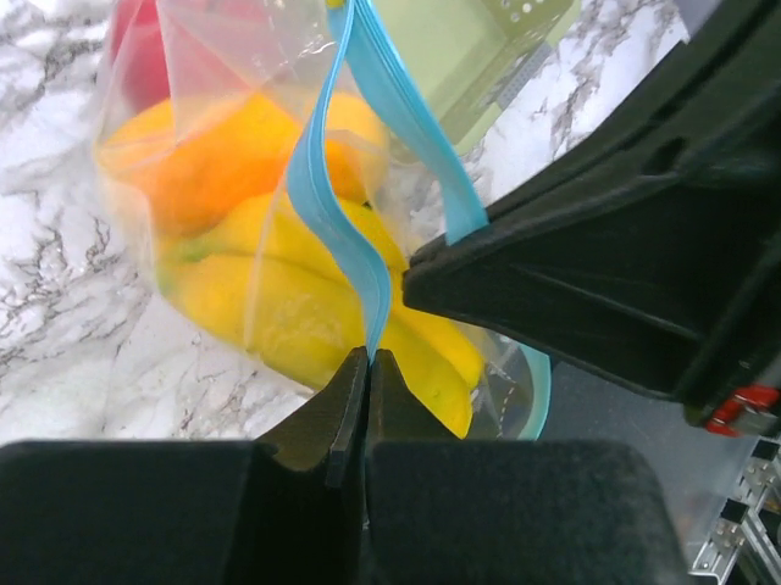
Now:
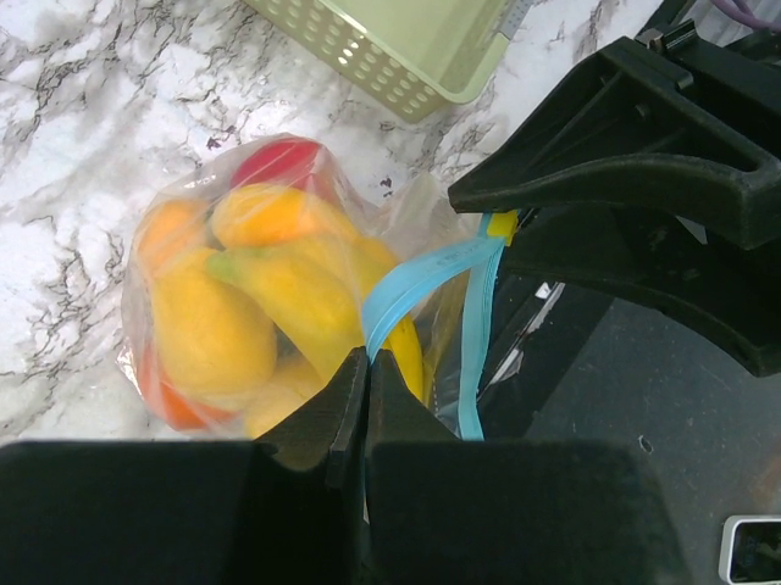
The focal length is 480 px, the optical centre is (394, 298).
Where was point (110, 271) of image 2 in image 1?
[91, 258]
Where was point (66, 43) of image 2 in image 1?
[87, 21]
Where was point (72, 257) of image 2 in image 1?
[52, 238]
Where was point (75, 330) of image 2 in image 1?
[39, 316]
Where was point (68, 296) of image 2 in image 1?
[39, 278]
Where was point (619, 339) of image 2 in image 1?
[567, 389]
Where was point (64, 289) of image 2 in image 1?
[35, 270]
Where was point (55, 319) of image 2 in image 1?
[19, 301]
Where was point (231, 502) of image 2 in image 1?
on the gripper
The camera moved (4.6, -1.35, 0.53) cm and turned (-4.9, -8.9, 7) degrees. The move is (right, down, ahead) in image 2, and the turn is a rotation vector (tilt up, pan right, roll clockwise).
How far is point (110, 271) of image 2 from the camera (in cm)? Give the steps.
In image 1: (91, 258)
Lens distortion: small
With the camera's turn undone = (91, 258) rotated by (4.9, 8.9, -7) degrees = (180, 252)
Disparity in x = 180 − 110 = 70 px
Pixels from centre = 180 − 394 = -214 px
Depth = (focal length × move right − pixels from centre × move ahead) / disparity = (480 × 4.6 − (-214) × 0.53) / 70 = (2208 − (-113.42)) / 70 = 2321.42 / 70 = 33.2 cm
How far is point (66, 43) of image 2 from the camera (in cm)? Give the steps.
In image 1: (87, 21)
Lens distortion: small
With the camera's turn undone = (87, 21) rotated by (4.9, 8.9, -7) degrees = (140, 26)
Disparity in x = 140 − 66 = 74 px
Pixels from centre = 140 − 394 = -254 px
Depth = (focal length × move right − pixels from centre × move ahead) / disparity = (480 × 4.6 − (-254) × 0.53) / 74 = (2208 − (-134.62)) / 74 = 2342.62 / 74 = 31.7 cm
